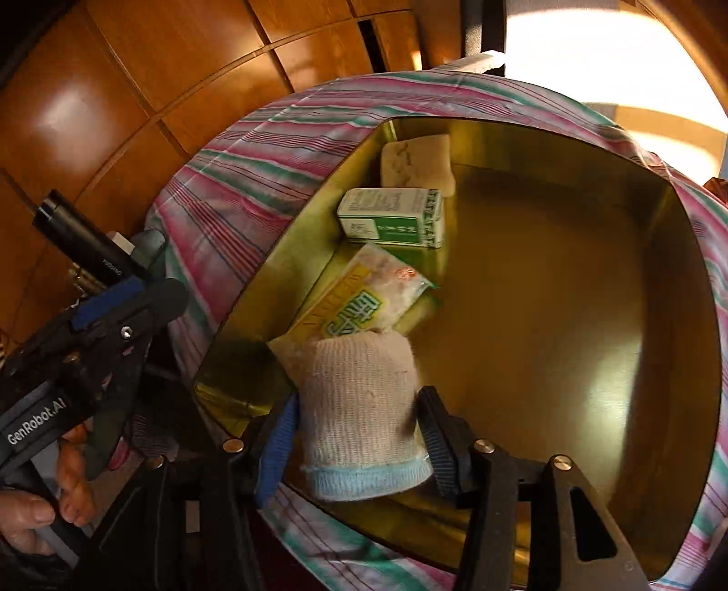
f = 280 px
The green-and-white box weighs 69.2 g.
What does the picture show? A gripper holds a pale knitted item with a light blue edge over a gold metal tray containing a small box, a packet and a beige block, on a striped cloth.
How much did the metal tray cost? Can't tell from the photo.
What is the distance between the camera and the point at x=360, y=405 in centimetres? about 10.3 centimetres
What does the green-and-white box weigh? 69.2 g
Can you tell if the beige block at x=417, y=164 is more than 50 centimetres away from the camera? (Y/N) N
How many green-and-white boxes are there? There is one green-and-white box.
